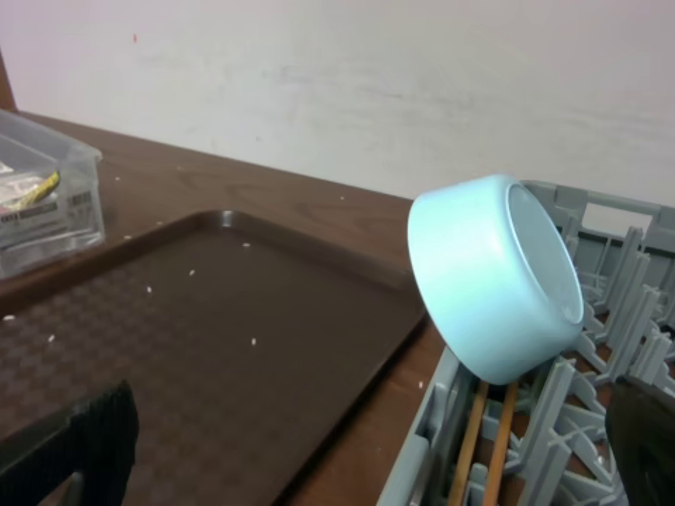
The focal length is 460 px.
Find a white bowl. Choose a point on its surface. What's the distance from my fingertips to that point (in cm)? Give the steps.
Where the fingertips would meet: pixel (374, 418), depth ≈ 9.5 cm
White bowl: pixel (490, 259), depth ≈ 21.1 cm
Ahead = object depth - fingertip depth = 21.1 - 9.5 = 11.6 cm
Right of the fingertips ≈ 5.3 cm
Down from the fingertips ≈ -3.1 cm
Straight-line distance = sqrt(ahead^2 + right^2 + down^2) = sqrt(11.6^2 + 5.3^2 + (-3.1)^2) = 13.1 cm
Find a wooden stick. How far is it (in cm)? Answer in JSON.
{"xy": [459, 484], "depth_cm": 24.7}
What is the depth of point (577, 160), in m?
0.54
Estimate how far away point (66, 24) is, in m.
0.76
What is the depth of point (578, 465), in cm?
27.6
